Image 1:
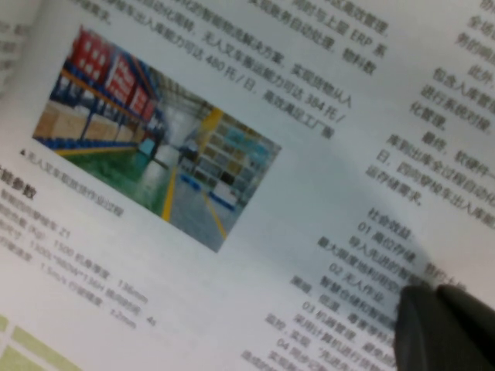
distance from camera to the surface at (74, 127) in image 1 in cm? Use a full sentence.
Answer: Measured from the camera, the surface at (74, 127) in image 1 is 13.5 cm away.
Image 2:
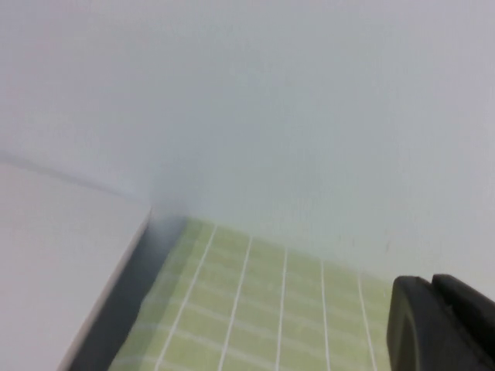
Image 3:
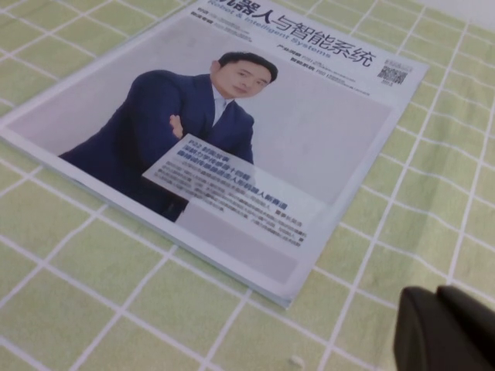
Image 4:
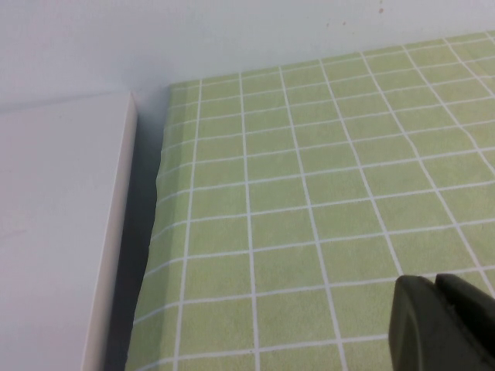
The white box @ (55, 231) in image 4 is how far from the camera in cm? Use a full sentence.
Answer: From the lens, the white box @ (55, 231) in image 4 is about 37.5 cm away.
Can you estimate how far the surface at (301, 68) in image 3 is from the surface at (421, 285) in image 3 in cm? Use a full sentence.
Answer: The actual distance between the surface at (421, 285) in image 3 and the surface at (301, 68) in image 3 is close to 21.2 cm.
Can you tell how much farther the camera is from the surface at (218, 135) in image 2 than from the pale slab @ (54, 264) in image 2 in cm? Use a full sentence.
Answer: The front-to-back separation from the pale slab @ (54, 264) in image 2 back to the surface at (218, 135) in image 2 is 10.7 cm.
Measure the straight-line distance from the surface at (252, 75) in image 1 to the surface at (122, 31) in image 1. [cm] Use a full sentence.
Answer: The vector from the surface at (252, 75) in image 1 to the surface at (122, 31) in image 1 has a length of 3.8 cm.
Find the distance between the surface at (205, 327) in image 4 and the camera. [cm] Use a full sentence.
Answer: The camera sees the surface at (205, 327) in image 4 at a depth of 28.6 cm.
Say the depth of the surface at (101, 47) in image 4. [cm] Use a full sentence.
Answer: The z-distance from the camera to the surface at (101, 47) in image 4 is 51.0 cm.
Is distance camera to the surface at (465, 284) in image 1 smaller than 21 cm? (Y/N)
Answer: Y
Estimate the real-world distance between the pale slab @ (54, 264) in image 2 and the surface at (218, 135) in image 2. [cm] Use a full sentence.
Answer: The Euclidean distance from the pale slab @ (54, 264) in image 2 to the surface at (218, 135) in image 2 measures 22.3 cm.
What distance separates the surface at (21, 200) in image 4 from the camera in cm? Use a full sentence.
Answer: The image puts the surface at (21, 200) in image 4 at a depth of 41.4 cm.
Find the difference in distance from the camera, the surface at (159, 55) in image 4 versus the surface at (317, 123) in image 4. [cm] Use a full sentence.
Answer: The additional distance from the camera to the surface at (159, 55) in image 4, beyond the surface at (317, 123) in image 4, is 8.2 cm.
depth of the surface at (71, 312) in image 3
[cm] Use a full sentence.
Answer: The depth of the surface at (71, 312) in image 3 is 22.3 cm.
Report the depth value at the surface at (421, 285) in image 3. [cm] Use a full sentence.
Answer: Looking through the camera, the surface at (421, 285) in image 3 is about 26.9 cm away.
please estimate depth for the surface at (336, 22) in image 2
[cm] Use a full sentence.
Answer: The depth of the surface at (336, 22) in image 2 is 47.4 cm.
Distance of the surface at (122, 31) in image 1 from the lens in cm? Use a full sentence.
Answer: The surface at (122, 31) in image 1 has a depth from the camera of 12.7 cm.
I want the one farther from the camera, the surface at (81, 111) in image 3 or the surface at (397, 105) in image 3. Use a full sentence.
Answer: Comparing the surface at (81, 111) in image 3 with the surface at (397, 105) in image 3, the object at greater depth is the surface at (397, 105) in image 3.
